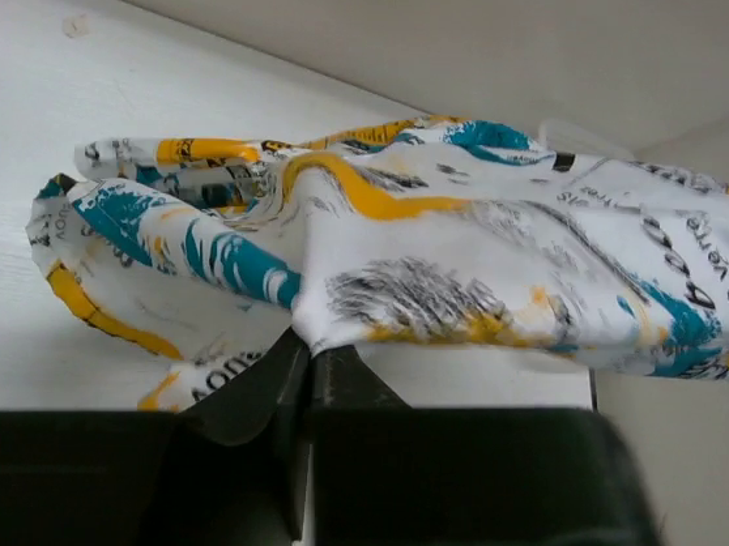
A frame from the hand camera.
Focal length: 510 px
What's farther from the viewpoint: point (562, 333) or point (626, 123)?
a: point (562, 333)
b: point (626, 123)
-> b
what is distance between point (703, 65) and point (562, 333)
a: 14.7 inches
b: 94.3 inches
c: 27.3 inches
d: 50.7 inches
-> c
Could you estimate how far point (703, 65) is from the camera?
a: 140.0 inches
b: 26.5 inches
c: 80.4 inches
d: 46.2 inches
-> b
